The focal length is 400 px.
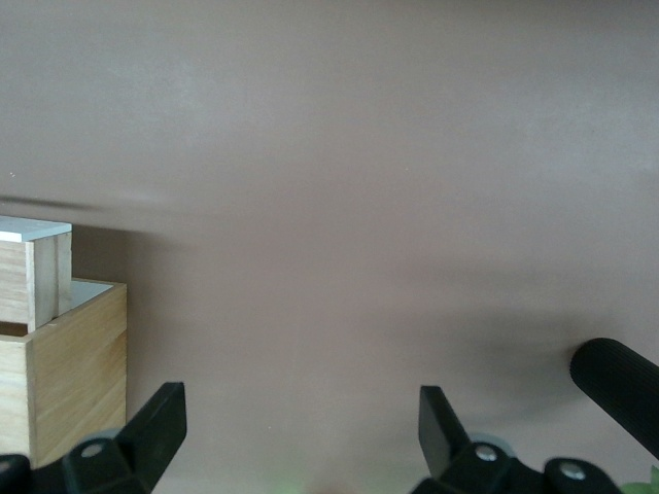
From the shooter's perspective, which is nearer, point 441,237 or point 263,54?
point 263,54

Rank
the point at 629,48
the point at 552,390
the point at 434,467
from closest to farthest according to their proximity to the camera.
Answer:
the point at 434,467 → the point at 629,48 → the point at 552,390

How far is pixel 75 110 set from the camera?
1.760 ft

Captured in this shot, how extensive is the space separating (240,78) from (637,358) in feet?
2.17

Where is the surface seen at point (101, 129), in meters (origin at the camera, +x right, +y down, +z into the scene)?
(-0.317, -0.164, 0.542)

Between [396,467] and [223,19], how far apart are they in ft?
2.38

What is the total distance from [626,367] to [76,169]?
2.631ft

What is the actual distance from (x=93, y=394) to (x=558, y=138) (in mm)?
731

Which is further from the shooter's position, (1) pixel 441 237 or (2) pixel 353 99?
(1) pixel 441 237

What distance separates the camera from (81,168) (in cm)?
55.4

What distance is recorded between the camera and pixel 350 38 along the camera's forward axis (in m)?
0.52

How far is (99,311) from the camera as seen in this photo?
53.0cm

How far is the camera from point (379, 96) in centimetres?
53.4

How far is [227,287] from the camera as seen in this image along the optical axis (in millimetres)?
593

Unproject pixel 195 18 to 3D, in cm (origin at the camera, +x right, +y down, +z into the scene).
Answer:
(-17.8, -29.9, 51.2)

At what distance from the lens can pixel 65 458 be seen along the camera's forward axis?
10.9 cm

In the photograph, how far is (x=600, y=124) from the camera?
54.2cm
